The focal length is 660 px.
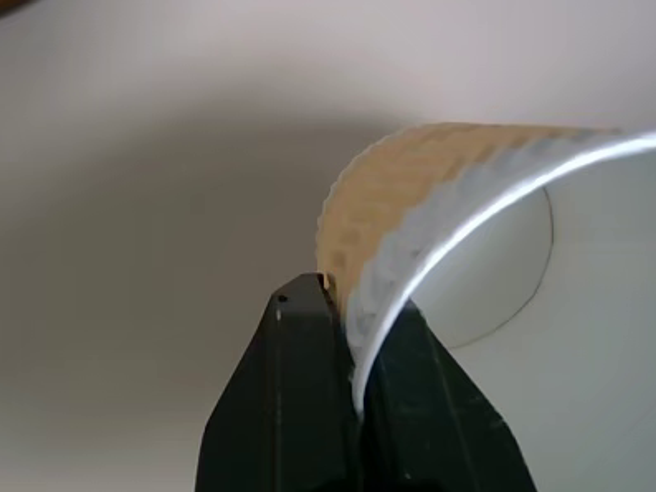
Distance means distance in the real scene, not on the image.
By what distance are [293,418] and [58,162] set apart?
145 millimetres

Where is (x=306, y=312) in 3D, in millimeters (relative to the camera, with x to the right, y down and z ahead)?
(-3, 8, 75)

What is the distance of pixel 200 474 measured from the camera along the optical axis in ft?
0.193

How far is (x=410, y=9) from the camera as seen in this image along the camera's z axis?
0.178 metres

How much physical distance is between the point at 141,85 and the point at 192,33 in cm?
2.0

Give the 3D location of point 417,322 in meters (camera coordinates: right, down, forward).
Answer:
(0.010, 0.009, 0.074)

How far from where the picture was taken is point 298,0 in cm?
17.8

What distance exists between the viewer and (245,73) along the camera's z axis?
18.0 cm

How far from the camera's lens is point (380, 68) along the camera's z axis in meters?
0.181

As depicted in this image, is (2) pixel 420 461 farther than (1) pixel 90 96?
No

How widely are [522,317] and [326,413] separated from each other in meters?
0.115

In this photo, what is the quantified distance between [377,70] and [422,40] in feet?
0.046

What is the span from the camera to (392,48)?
0.180 meters

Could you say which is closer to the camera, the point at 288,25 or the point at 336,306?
the point at 336,306

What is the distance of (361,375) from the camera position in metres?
0.068

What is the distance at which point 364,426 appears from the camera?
0.219 feet

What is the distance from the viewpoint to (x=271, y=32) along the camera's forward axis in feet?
0.587

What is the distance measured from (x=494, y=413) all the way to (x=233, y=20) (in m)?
0.144

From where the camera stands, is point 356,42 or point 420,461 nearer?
point 420,461

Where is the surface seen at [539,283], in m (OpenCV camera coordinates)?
(0.053, 0.009, 0.170)
